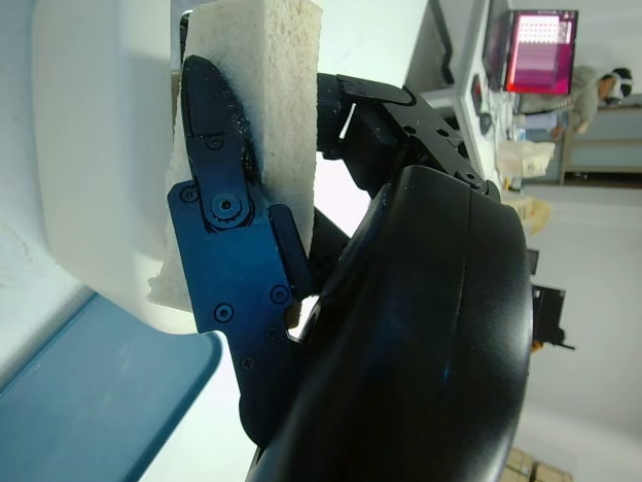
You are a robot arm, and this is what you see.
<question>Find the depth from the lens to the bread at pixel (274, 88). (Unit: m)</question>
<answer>~0.086m</answer>
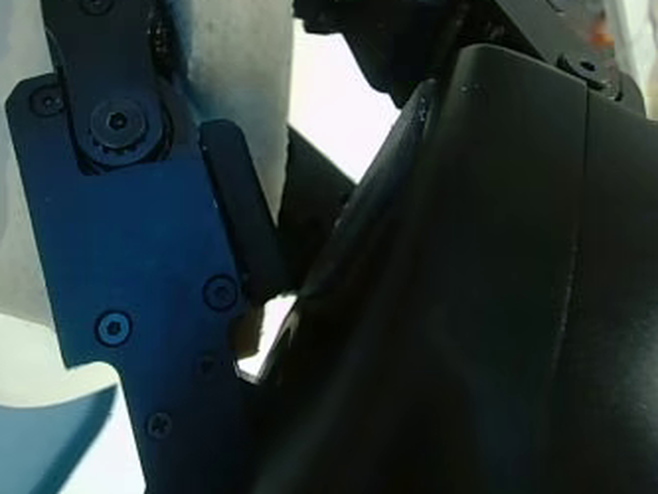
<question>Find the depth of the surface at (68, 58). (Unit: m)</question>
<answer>~0.071m</answer>
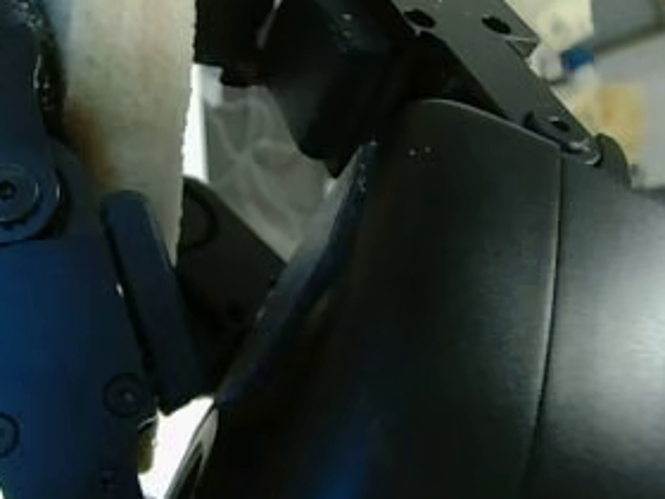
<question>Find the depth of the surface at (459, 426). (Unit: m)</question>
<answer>~0.060m</answer>
